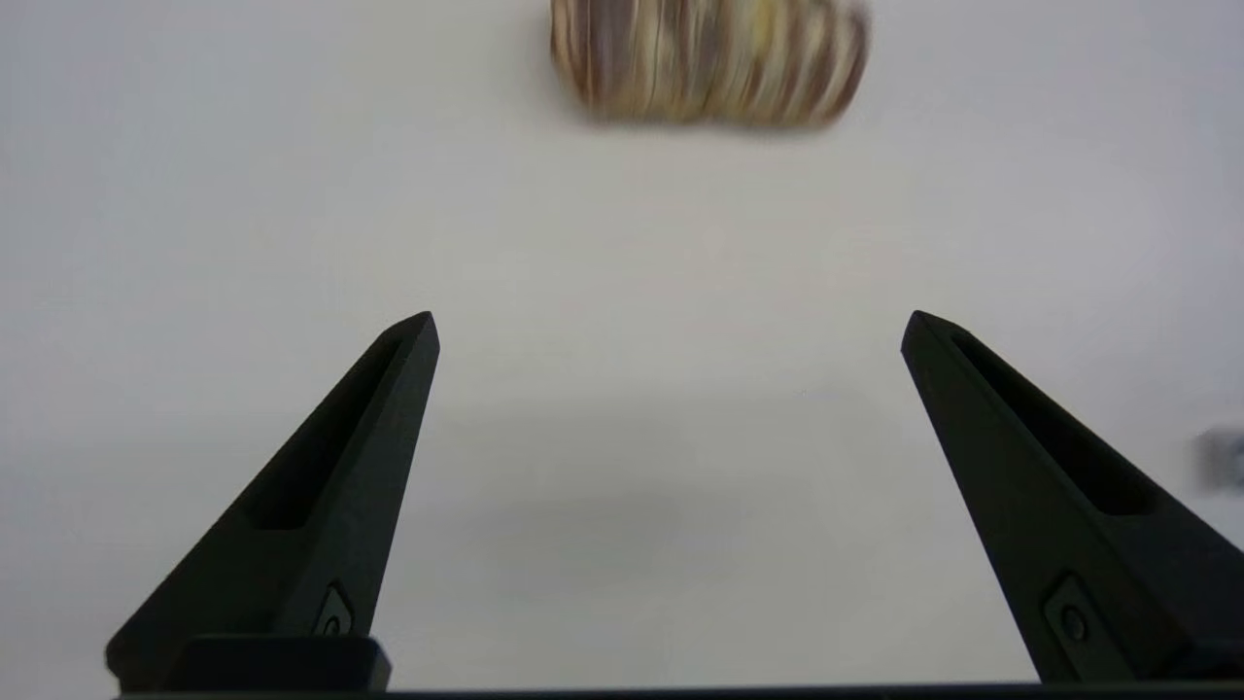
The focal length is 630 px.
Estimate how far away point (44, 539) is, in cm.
28.6
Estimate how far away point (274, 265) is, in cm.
30.0
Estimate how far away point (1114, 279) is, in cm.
36.0
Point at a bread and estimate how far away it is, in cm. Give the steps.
Pixel: (708, 61)
Edge pixels: (553, 65), (865, 65)
Span in the image = 865 - 553 = 312 px
Physical span ≈ 15.0 cm
Distance from the camera = focal length · physical span / span in the image = 630 · 15.0 / 312 = 30.3 cm
